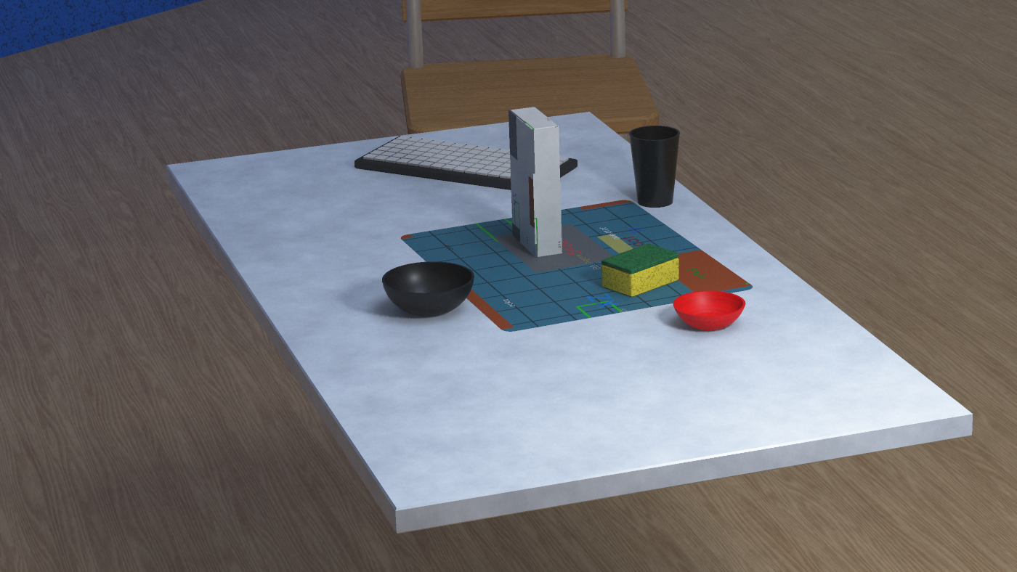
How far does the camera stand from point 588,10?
478.3 centimetres

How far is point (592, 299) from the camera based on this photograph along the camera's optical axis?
323.5 cm

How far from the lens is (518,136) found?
3.382 m

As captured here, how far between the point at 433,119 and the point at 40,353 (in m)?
0.886

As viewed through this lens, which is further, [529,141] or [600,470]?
[529,141]

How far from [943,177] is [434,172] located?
6.910 feet

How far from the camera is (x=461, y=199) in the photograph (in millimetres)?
3619

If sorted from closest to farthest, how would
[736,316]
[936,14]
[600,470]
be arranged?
[600,470]
[736,316]
[936,14]

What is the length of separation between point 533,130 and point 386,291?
12.18 inches

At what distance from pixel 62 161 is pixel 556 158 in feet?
8.916

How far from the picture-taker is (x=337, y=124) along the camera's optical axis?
19.820 feet

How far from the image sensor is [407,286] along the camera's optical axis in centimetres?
324.9

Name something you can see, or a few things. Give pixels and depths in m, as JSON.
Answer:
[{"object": "bowl", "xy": [709, 308], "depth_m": 3.168}]

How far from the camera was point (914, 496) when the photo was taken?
405.2 cm

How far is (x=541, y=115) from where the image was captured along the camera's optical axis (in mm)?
3380

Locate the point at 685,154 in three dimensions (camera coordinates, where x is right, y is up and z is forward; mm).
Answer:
(396, 293, 5736)

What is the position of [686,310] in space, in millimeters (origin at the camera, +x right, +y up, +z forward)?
(219, -30, 3156)

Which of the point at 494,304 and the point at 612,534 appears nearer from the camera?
the point at 494,304
